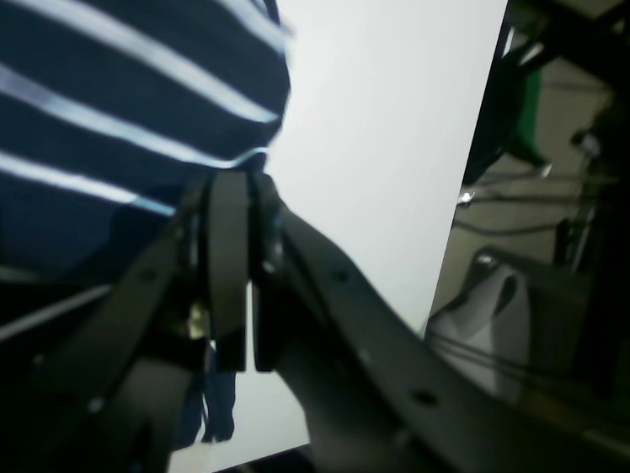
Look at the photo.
I'd like the distance from the camera to the point at <408, 24>. Reply in plain English. The z-distance from the camera to the point at <408, 24> is 28.7 centimetres.
What's nearer the camera in this picture, the point at <479, 298> or the point at <92, 136>? Reply in plain English. Of the point at <92, 136> and the point at <479, 298>, the one nearer the lens is the point at <92, 136>.
Give the depth of the point at <3, 21> relative to the camera. Reply in plain English. In this image, the depth of the point at <3, 21> is roughly 13.4 centimetres.
How far away does the point at <51, 206> sit from the point where this was shot? Reply in plain English. Along the camera's viewing axis, the point at <51, 206> is 15.0 centimetres out.
How do the point at <409, 285> and the point at <348, 21> compare, which is closer to the camera? Reply in plain English. In the comparison between the point at <409, 285> and the point at <348, 21>, the closer to the camera is the point at <348, 21>.
Estimate the real-world distance between the point at <92, 136> and the point at <409, 285>. Reply in plain English. The Euclidean distance from the point at <92, 136> to the point at <409, 285> measures 25.6 centimetres.
